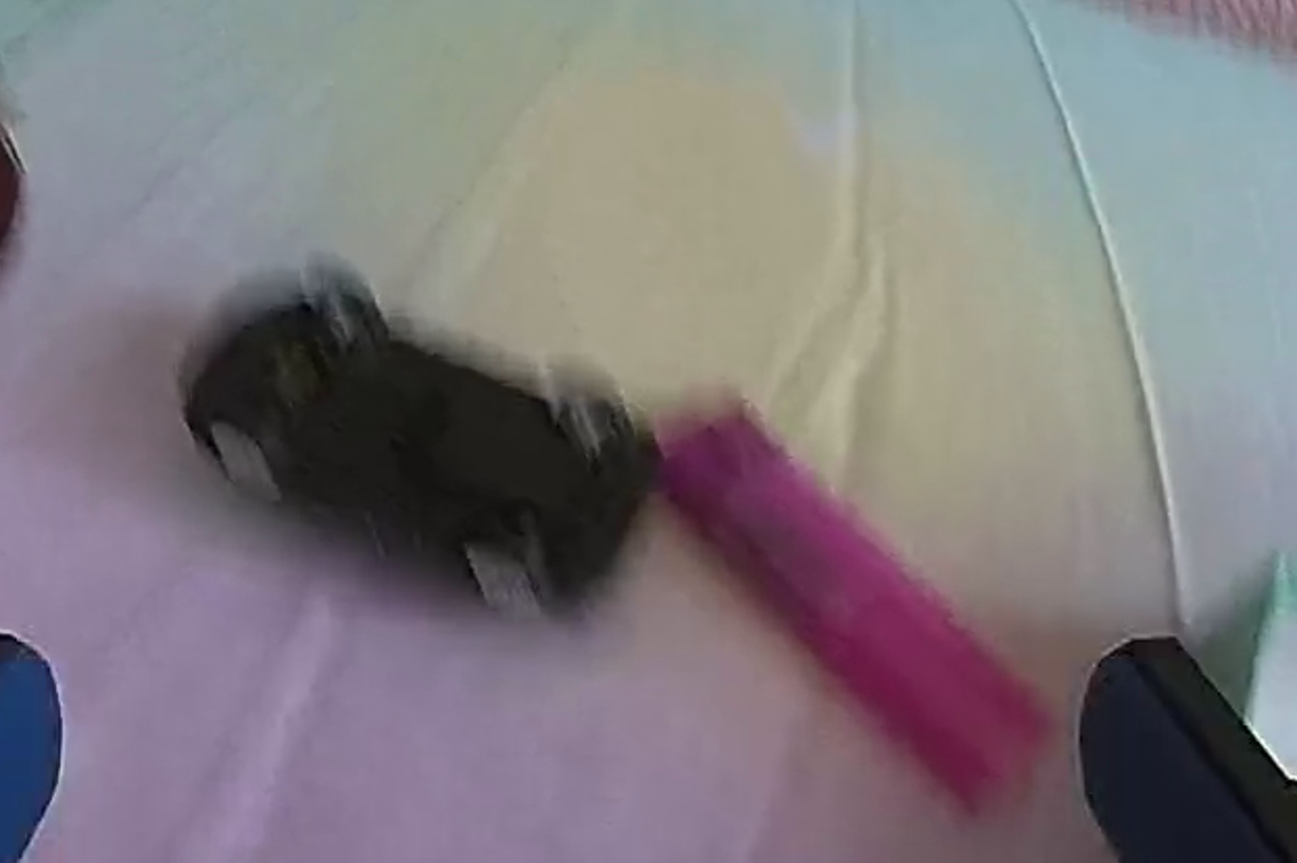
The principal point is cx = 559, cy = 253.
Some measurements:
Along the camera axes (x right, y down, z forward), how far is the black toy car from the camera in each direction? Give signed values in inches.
-0.3, 1.1, 7.3
